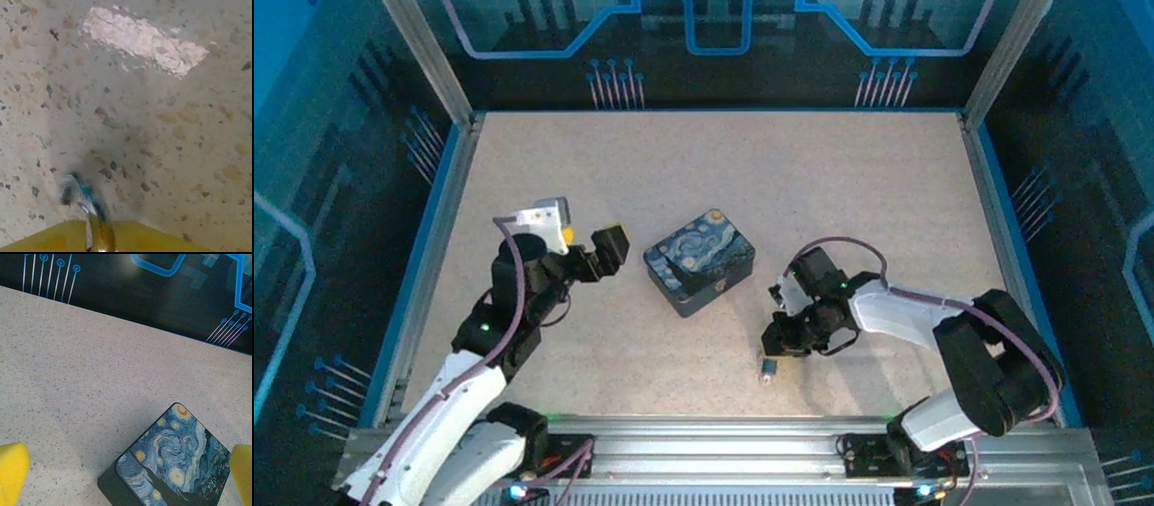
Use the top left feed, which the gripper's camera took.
**Question:** How far from the camera would you say the point at (65, 137) is? Answer in inches. Digits only.
**Answer:** 4.2

**Question:** How far from the camera would you say the point at (156, 150) is? Answer in inches. Digits only.
**Answer:** 3.7

**Question:** How far from the camera would you say the point at (239, 250) is? Answer in inches. Digits only.
**Answer:** 3.6

**Question:** How far from the camera would you say the point at (142, 51) is? Answer in inches. Digits only.
**Answer:** 3.3

**Question:** How far from the camera would you say the point at (202, 230) is? Answer in inches. Digits only.
**Answer:** 3.8

**Question:** How far from the camera would you say the point at (3, 15) is? Answer in inches. Digits only.
**Answer:** 3.9

**Question:** what is distance between the point at (179, 84) and the point at (142, 51)
Answer in inches. Digits only.
**Answer:** 0.4

**Question:** How far does the camera sit from the point at (179, 84)? Answer in inches. Digits only.
**Answer:** 3.3

